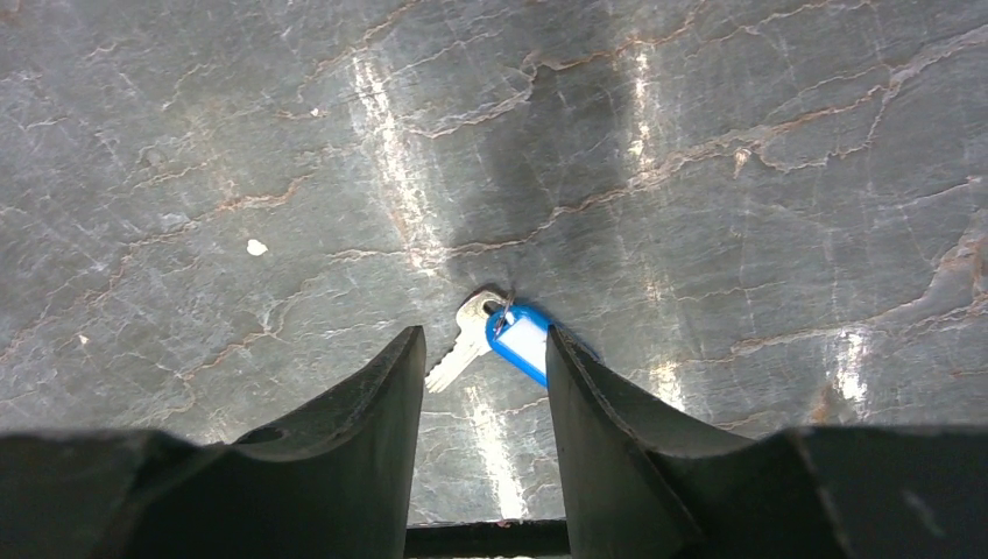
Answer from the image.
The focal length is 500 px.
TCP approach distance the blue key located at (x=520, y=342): 13 millimetres
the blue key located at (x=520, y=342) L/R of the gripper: Right
